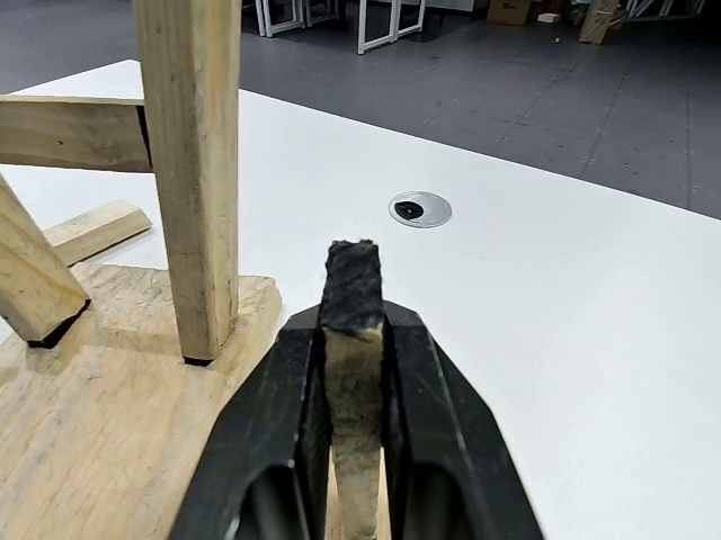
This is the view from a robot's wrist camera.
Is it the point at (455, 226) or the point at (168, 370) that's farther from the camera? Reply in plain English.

Between the point at (455, 226) and the point at (168, 370), the one lying at greater depth is the point at (455, 226).

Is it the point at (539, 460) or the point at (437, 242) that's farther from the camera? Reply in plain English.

Between the point at (539, 460) and the point at (437, 242), the one lying at greater depth is the point at (437, 242).

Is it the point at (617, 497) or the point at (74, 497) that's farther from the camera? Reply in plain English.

Between the point at (617, 497) and the point at (74, 497), the one lying at greater depth is the point at (617, 497).

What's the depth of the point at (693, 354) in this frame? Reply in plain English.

In camera coordinates, the point at (693, 354) has a depth of 8.4 in.

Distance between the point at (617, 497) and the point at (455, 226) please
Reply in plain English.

The actual distance between the point at (617, 497) and the point at (455, 226) is close to 8.2 in.

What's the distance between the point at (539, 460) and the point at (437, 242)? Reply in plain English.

Taking depth into account, the point at (539, 460) and the point at (437, 242) are 6.7 in apart.

